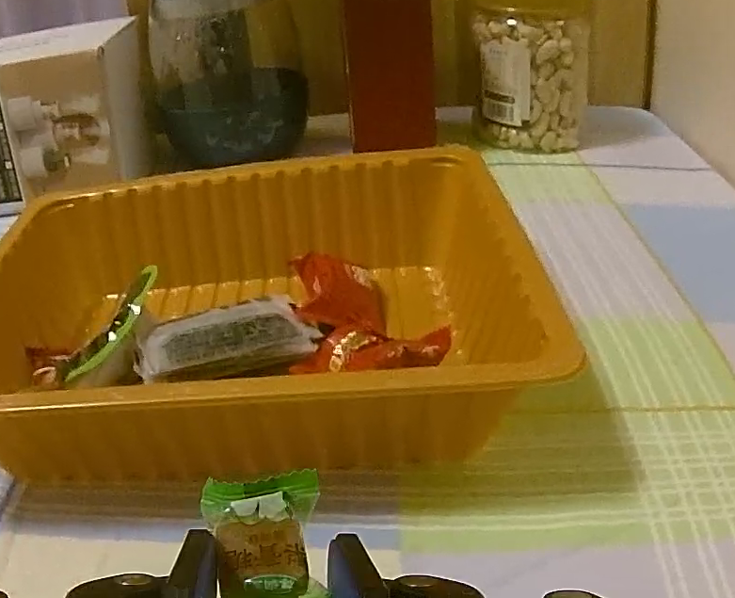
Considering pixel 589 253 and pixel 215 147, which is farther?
pixel 215 147

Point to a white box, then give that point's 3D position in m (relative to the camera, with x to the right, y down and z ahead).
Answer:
(30, 136), at (-0.262, -0.136, 0.505)

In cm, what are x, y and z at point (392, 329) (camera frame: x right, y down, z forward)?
(1.3, 1.6, 36.9)

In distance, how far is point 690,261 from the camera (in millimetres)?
419

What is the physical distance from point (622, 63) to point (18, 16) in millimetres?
1290

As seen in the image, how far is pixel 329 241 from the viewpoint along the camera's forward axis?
0.41 meters

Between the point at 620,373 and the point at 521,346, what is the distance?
8.8cm

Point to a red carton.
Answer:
(388, 60)

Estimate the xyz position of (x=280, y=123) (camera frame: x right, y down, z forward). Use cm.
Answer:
(-6.7, -14.2, 55.6)

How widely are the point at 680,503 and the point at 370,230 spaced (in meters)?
0.23

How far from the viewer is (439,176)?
402 millimetres

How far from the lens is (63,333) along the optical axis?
1.226ft

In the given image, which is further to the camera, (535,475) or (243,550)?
(535,475)

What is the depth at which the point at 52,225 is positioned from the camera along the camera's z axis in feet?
1.29

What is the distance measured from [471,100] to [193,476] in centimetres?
50.4

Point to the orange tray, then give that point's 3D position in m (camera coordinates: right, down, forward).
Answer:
(237, 409), at (-0.046, 0.039, 0.244)

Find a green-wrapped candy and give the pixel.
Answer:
(265, 545)

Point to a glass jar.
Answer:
(228, 74)

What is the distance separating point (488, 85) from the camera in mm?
562

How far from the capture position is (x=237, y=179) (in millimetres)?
399

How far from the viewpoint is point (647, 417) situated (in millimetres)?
304
